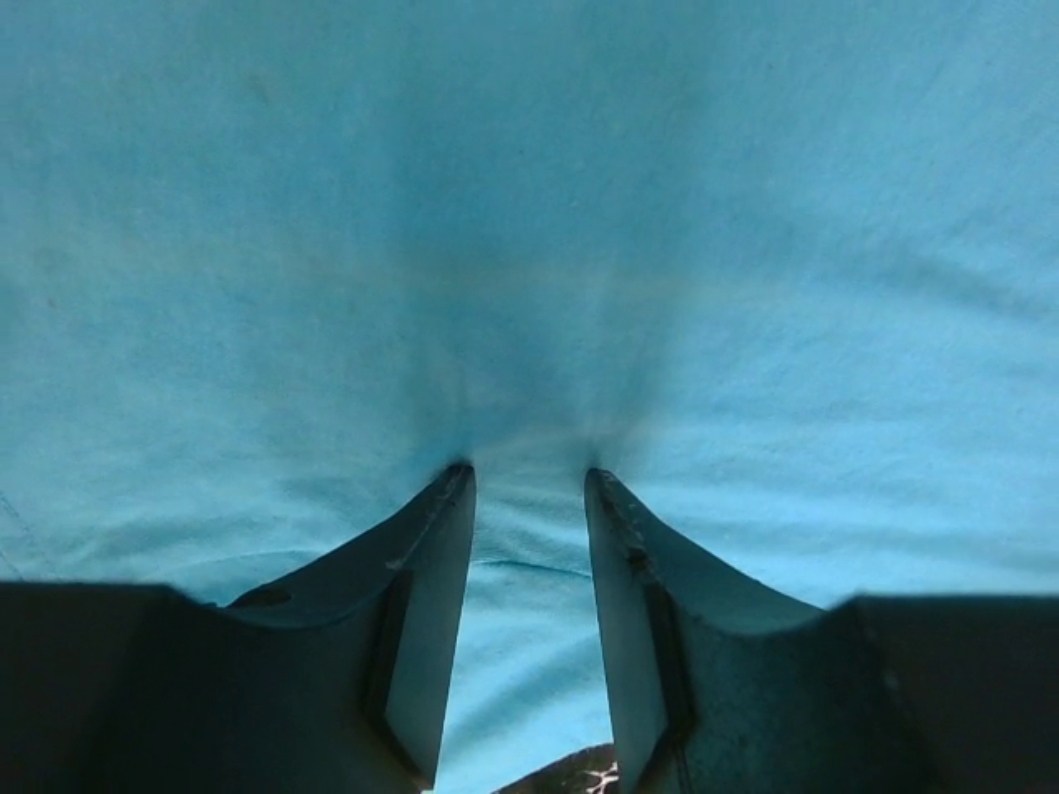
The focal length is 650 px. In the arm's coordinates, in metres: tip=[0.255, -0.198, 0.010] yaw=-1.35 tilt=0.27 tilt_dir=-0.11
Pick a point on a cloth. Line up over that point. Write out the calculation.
Cloth: pixel (722, 252)
Going straight down, the gripper lands at: (523, 482)
Error right in the picture ≈ 0.036 m
Error up in the picture ≈ 0.056 m
Picture right, in the arm's axes = (cos(yaw), sin(yaw)) = (cos(-1.35), sin(-1.35)) = (0.219, -0.976)
Picture up, in the arm's axes = (-sin(yaw), cos(yaw)) = (0.976, 0.219)
Move = error right · picture right + error up · picture up = 0.036 · (0.219, -0.976) + 0.056 · (0.976, 0.219) = (0.063, -0.023) m
Target = tip + move = (0.255, -0.198) + (0.063, -0.023) = (0.318, -0.221) m
Distance to move = √(0.063² + (-0.023)²) = 0.067 m
Already lined up (within 0.02 m)? 0.067 ≥ 0.02, so no
